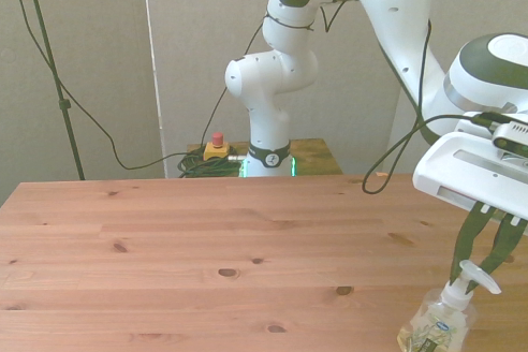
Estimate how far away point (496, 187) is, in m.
0.464
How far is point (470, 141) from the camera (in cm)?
49.4
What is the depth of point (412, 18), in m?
0.638
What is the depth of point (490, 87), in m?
0.501
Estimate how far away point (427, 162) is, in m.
0.500
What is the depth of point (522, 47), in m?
0.496
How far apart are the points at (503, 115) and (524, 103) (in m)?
0.029
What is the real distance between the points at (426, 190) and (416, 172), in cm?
2.8
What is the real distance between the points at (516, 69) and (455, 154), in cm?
11.3
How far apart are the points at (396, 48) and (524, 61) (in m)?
0.207
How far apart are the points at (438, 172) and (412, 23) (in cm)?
28.7
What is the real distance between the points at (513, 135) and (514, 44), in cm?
12.0
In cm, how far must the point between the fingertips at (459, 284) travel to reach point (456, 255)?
3.0
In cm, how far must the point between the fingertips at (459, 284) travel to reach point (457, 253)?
3.2
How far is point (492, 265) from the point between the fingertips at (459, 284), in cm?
3.6
